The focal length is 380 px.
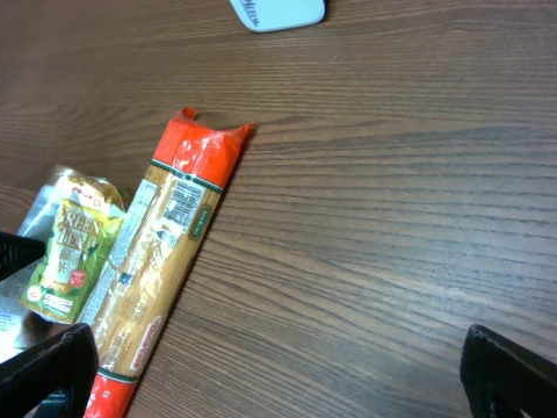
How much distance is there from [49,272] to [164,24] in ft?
1.04

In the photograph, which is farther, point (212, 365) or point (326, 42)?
point (326, 42)

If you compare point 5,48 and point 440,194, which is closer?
point 440,194

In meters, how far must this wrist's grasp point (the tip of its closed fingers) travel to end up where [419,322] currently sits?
0.19

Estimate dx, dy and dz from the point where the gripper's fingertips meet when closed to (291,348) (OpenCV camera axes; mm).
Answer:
(11, 72, 192)

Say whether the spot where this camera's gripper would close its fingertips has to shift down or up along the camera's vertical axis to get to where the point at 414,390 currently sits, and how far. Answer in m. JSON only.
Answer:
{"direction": "down", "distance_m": 0.085}

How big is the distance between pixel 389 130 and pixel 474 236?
0.338 feet

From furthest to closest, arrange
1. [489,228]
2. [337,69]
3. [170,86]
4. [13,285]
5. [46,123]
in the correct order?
[46,123] > [170,86] > [13,285] > [337,69] > [489,228]

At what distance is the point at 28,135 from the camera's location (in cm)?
52.1

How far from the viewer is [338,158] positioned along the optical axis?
313 mm

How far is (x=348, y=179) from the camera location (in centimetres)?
30.4

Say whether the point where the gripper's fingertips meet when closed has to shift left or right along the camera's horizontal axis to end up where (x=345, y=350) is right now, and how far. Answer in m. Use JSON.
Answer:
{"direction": "right", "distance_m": 0.048}

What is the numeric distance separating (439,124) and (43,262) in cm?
36.1

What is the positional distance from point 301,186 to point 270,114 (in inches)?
3.21

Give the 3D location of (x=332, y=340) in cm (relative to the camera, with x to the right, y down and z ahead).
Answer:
(4.0, 9.7, 27.6)

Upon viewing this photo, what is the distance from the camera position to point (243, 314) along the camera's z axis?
312 millimetres

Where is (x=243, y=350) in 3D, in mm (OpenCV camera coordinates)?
(-28, 114, 303)

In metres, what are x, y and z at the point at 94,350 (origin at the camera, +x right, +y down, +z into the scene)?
(-0.047, 0.036, 0.096)

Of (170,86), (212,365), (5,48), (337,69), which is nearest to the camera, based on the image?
(212,365)

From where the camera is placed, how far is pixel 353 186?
301 millimetres

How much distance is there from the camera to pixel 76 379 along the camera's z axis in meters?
0.09

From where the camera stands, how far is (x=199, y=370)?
12.40 inches

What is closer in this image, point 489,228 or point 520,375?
point 520,375

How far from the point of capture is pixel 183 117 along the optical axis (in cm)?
38.3

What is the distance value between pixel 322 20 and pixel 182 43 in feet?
0.56

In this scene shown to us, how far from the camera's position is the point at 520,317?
0.23 meters

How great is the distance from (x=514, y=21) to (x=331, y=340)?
0.28 m
